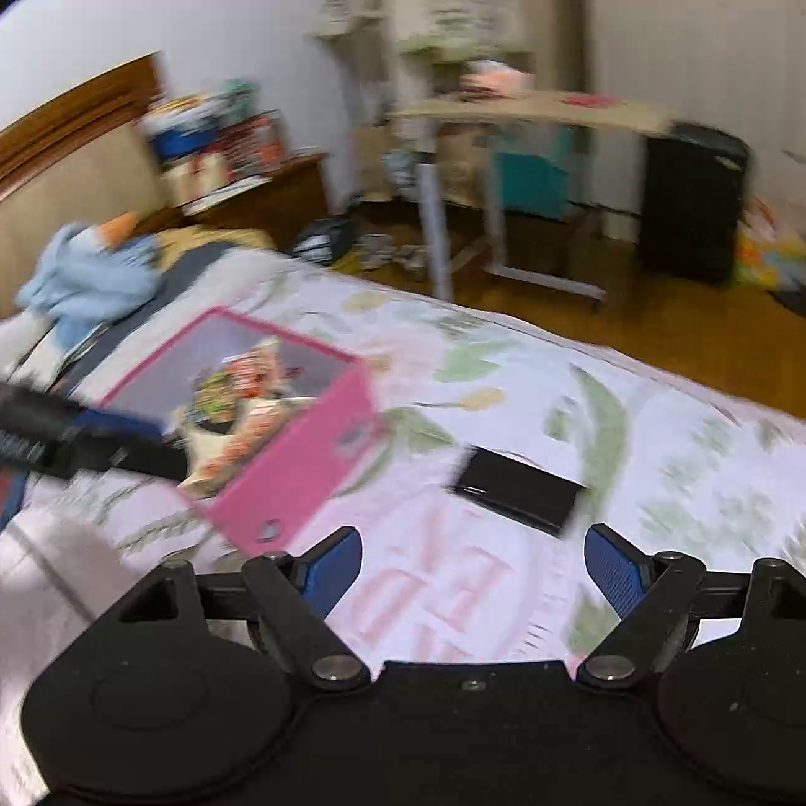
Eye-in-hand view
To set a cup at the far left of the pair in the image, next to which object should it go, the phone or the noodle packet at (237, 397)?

The noodle packet

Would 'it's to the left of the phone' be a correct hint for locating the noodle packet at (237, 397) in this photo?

Yes

